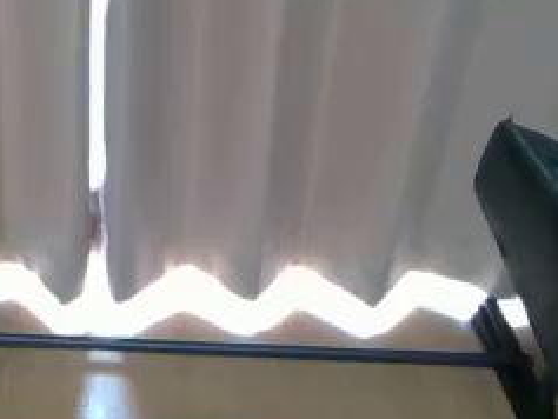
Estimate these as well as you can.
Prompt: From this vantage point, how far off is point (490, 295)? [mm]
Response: approximately 1203 mm

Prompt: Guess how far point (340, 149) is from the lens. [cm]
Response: approximately 104.5 cm

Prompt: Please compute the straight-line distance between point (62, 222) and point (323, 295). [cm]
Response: approximately 39.8 cm

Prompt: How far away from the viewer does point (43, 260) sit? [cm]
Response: approximately 106.8 cm

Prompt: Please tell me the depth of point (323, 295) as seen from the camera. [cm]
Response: approximately 116.5 cm

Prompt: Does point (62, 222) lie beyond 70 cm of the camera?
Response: yes

